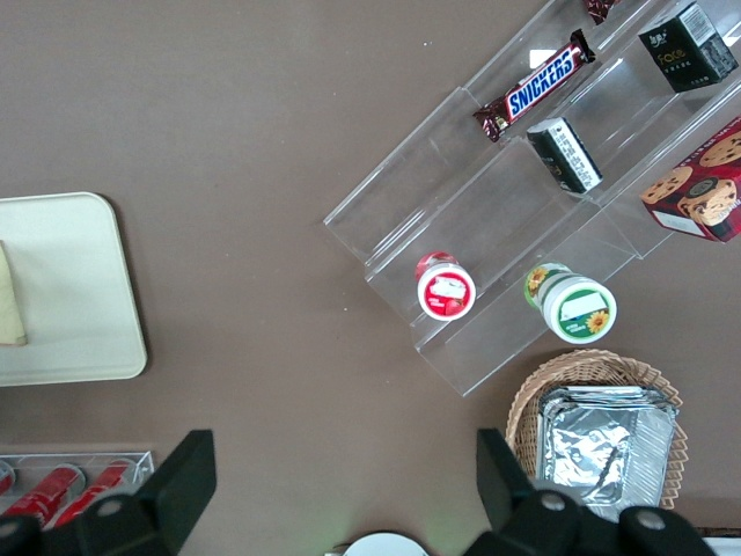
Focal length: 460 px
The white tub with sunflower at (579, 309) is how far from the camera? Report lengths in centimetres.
35.2 cm
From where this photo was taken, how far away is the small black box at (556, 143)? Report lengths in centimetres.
41.4 cm
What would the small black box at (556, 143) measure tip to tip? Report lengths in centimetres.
7.9 cm
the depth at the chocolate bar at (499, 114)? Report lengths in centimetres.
47.3 cm
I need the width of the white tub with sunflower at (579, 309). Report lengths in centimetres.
4.8 cm
